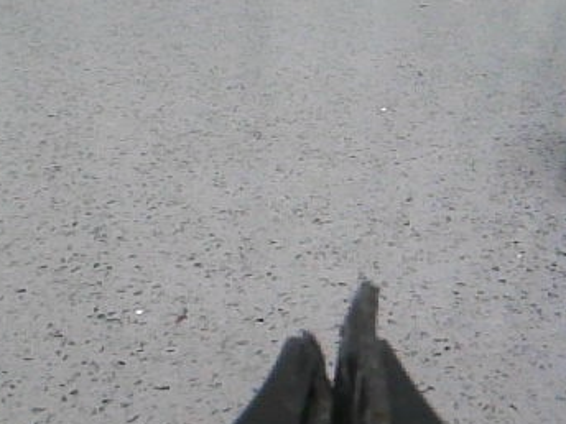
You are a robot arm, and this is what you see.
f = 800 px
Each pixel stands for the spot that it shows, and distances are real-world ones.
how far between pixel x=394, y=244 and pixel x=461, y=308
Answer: 4.2 cm
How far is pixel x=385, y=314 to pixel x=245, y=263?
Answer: 5.3 cm
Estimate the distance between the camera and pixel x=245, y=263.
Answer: 27.2 cm
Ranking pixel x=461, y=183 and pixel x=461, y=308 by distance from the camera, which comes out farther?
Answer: pixel x=461, y=183
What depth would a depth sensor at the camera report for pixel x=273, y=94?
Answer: 41.5 cm
